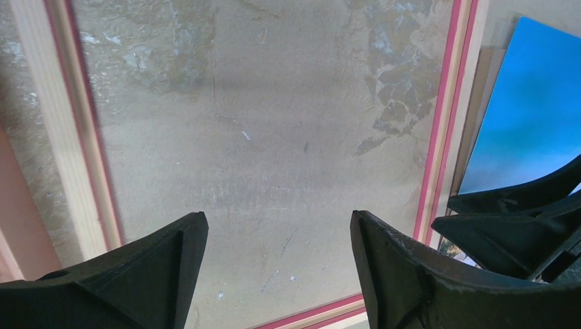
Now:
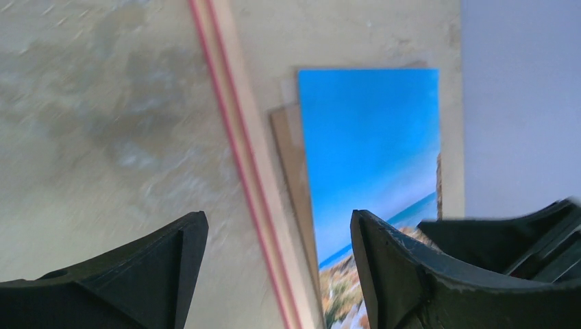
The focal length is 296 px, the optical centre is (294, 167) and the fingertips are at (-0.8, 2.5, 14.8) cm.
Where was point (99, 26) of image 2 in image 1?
out of view
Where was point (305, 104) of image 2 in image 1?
[510, 51]
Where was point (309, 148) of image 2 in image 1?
[495, 92]
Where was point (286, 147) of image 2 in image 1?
[480, 83]
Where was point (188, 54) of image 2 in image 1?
out of view
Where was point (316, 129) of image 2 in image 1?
[508, 77]
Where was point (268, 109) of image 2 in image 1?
[481, 44]
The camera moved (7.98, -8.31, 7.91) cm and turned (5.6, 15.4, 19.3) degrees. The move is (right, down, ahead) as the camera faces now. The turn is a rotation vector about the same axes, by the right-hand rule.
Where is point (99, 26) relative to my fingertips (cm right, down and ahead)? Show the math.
In image 1: out of view, so can't triangulate
Depth ~ 17.4 cm
Right of the camera ~ -11.7 cm
Down from the camera ~ -8.4 cm
Offset = (right, down, depth) - fingertips = (-11.7, -8.4, 17.4) - (-0.8, 2.5, 14.8) = (-10.9, -10.9, 2.6) cm
If I closed now, would that point be between the fingertips? no
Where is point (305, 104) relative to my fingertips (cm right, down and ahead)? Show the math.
In image 1: (510, 51)
Lens distortion: small
Corrected for the turn = (510, 51) rotated by (-5.6, -15.4, -19.3) degrees = (366, 52)
Shift in x = 366 - 305 = 61 px
Pixels from centre = 366 - 294 = 72 px
Depth = (focal length * move right - pixels from centre * move ahead) / shift = (296 * 7.98 - 72 * 7.91) / 61 = (2362.08 - 569.52) / 61 = 1792.56 / 61 = 29.4 cm
Right of the camera = (x - centre x) * depth / focal length = (305 - 294) * 29.4 / 296 = 1.1 cm
Down from the camera = (y - centre y) * depth / focal length = (104 - 167) * 29.4 / 296 = -6.3 cm
Offset = (right, down, depth) - fingertips = (1.1, -6.3, 29.4) - (-0.8, 2.5, 14.8) = (1.9, -8.8, 14.6) cm
If I closed now, would that point be between the fingertips? no
